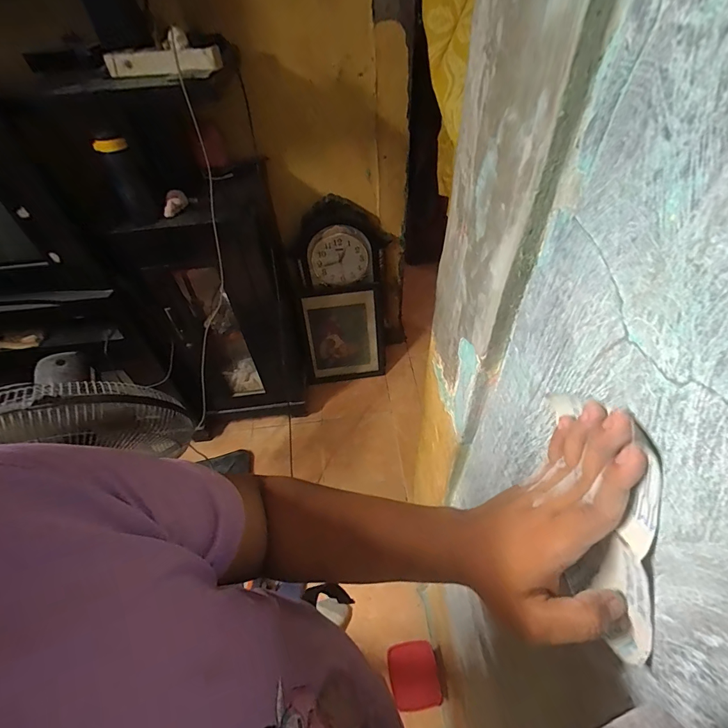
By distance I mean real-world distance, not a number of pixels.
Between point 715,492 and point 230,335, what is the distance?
4.775 feet

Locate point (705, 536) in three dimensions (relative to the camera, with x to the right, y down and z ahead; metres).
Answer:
(0.152, 0.077, 0.171)

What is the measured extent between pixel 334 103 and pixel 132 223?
0.683 meters

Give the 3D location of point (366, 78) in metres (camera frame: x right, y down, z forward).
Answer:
(0.009, -0.865, 1.168)

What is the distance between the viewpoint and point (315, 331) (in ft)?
5.541

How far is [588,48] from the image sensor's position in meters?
0.201

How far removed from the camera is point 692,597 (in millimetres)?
183

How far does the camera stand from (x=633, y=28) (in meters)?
0.182

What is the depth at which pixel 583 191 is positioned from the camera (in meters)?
0.233

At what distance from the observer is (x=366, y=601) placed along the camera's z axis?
1241 mm

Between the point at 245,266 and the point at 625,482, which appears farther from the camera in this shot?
the point at 245,266

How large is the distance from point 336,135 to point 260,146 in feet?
0.906

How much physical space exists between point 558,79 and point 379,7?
3.764 feet

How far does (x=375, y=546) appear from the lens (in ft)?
1.065

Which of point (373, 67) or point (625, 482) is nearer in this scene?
point (625, 482)

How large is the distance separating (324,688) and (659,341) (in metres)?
0.318

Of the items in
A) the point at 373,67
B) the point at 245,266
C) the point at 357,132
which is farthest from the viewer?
the point at 245,266

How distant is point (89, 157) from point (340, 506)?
3.244ft

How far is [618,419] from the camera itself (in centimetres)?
21.0

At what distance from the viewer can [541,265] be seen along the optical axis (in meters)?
0.294

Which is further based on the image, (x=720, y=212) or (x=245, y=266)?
(x=245, y=266)

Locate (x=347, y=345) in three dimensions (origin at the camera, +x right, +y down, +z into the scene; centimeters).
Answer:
(-7.7, -8.6, 175.7)

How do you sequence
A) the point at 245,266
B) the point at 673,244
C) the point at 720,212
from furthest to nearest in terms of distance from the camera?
the point at 245,266
the point at 673,244
the point at 720,212
